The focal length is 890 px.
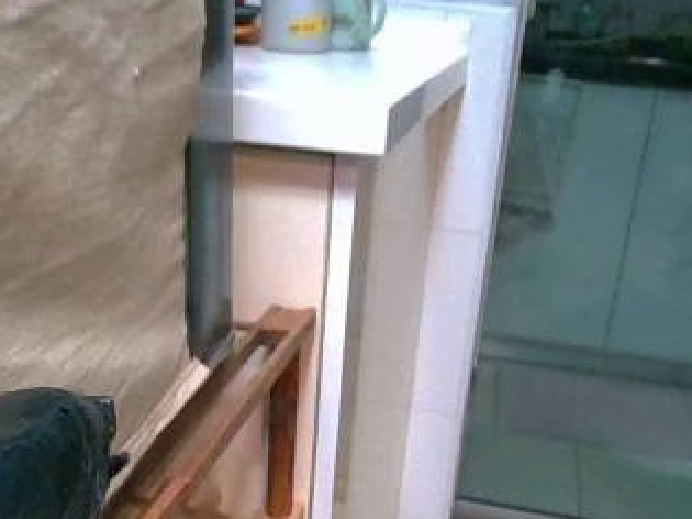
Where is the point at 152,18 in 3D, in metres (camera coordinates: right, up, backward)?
(-0.083, 0.102, -0.391)

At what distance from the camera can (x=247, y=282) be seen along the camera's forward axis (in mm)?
695

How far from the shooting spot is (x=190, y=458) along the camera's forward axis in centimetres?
48.7

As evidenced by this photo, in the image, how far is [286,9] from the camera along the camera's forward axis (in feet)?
3.104

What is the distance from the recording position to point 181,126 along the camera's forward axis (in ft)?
1.430

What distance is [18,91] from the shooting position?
0.304 metres

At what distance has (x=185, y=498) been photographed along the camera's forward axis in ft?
1.523

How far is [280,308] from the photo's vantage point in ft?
2.269

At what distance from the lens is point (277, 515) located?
0.741 metres

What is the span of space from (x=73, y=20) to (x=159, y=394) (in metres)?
0.192

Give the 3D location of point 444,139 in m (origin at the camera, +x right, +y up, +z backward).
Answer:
(0.115, 0.138, -1.058)

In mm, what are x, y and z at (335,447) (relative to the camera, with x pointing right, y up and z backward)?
(-10, -159, -737)

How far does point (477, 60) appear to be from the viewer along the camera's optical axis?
1.052 metres

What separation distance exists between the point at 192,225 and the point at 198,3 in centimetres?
11.2

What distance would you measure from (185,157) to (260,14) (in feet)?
1.791

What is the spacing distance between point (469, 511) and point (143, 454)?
38.56 inches
